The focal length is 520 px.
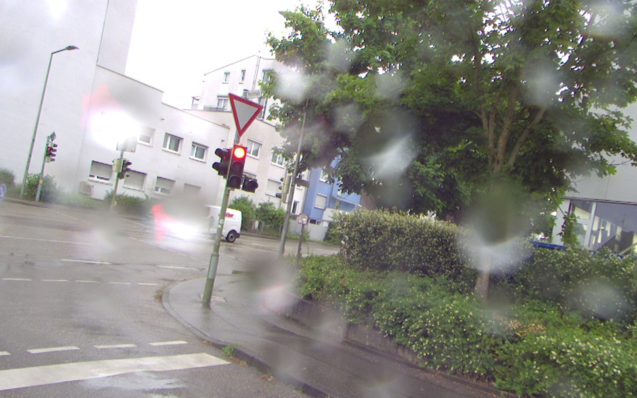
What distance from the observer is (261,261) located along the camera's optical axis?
24.0 metres

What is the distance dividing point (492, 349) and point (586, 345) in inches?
42.5

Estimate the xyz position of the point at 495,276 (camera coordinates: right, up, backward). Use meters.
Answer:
(3.04, -1.28, -8.65)

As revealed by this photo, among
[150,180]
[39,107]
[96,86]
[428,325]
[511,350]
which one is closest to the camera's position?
[511,350]

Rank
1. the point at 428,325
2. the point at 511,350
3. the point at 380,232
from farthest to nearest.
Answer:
1. the point at 380,232
2. the point at 428,325
3. the point at 511,350

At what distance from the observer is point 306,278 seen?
999cm

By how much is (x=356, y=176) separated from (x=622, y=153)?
8.58 meters

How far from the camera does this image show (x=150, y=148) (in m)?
39.6

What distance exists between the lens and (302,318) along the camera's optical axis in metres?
9.03

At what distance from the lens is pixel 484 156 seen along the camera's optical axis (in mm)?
9354

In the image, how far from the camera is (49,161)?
30.4 m

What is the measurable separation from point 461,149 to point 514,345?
4622 millimetres

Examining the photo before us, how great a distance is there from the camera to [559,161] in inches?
313

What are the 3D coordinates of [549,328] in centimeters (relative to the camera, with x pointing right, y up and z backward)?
(297, -159, -641)

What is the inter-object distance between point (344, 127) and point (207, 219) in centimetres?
1623

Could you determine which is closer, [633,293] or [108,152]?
[633,293]

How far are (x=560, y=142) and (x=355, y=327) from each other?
3.99 metres

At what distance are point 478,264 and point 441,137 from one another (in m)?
2.21

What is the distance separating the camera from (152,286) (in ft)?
39.5

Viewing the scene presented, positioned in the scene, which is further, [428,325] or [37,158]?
[37,158]

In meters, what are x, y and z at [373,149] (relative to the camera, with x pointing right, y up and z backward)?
(1.60, 1.36, -15.02)

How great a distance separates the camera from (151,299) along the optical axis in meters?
10.2

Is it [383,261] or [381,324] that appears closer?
[381,324]
